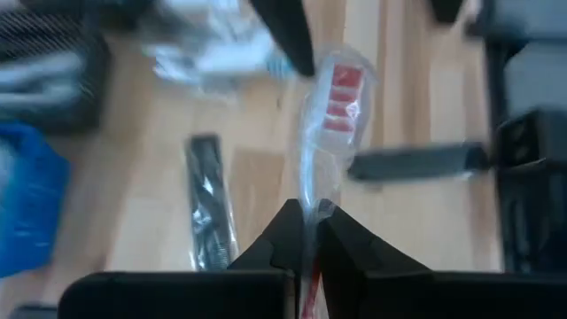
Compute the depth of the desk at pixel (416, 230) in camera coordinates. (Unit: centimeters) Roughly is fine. 24 centimetres.
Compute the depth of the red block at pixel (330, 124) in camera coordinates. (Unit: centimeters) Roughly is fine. 10 centimetres.
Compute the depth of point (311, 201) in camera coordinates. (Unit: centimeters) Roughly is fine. 10 centimetres.
